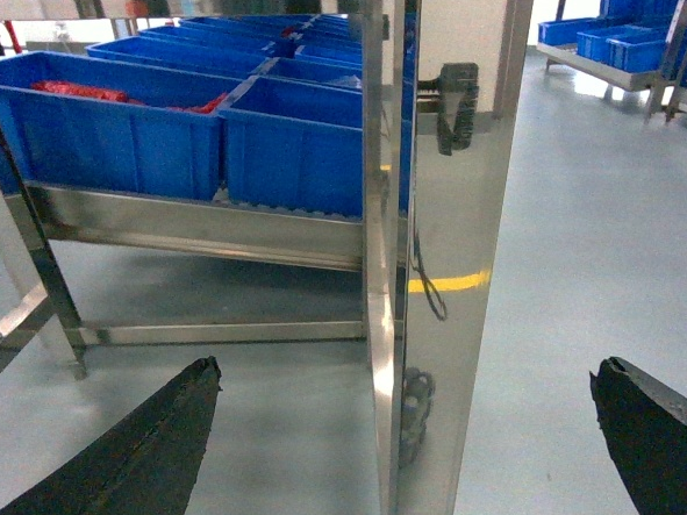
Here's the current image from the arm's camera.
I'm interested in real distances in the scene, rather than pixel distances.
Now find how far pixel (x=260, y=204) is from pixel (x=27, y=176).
~41.1 centimetres

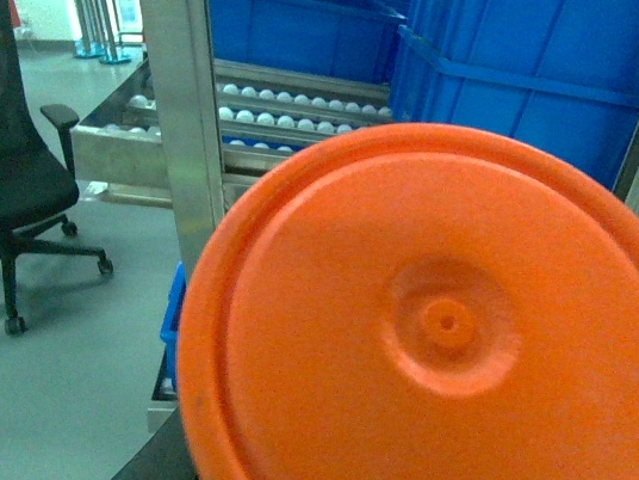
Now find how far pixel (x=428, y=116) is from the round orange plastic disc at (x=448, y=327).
~68.0 centimetres

